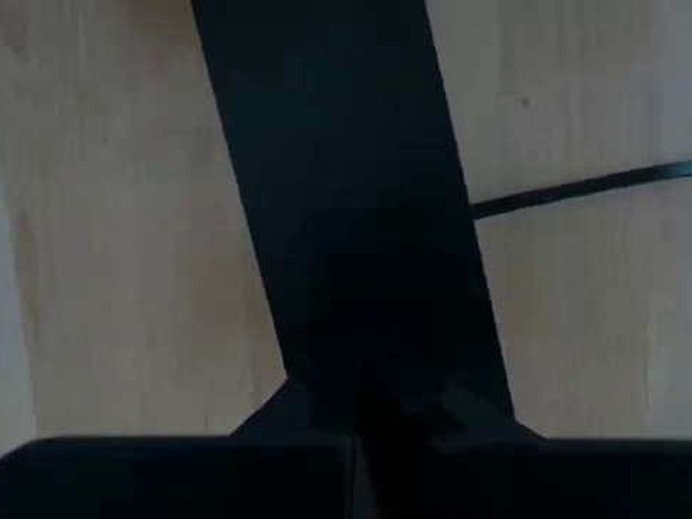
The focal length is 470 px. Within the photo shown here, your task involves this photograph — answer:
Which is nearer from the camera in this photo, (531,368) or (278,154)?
(278,154)

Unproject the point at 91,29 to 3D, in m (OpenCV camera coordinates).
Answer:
(-0.078, -0.070, 0.136)

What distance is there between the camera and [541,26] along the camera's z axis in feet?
0.44

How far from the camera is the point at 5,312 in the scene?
153 mm

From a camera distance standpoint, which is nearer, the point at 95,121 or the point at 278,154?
the point at 278,154

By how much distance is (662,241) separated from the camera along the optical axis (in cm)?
14.5

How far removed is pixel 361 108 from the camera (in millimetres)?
90

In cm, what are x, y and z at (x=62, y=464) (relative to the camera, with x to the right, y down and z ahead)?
(-2.1, 1.5, 3.3)

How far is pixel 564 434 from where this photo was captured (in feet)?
0.52

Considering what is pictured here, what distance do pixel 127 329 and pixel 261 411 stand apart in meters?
0.11

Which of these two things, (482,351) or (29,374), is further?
(29,374)

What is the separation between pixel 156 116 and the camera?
0.14m

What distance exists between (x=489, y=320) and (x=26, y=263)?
0.483 feet

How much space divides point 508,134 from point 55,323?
0.522 ft

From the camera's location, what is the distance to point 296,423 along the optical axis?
0.200 ft

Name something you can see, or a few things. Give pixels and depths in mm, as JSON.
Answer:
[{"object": "channel", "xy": [342, 216], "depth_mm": 93}]

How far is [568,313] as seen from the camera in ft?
0.49
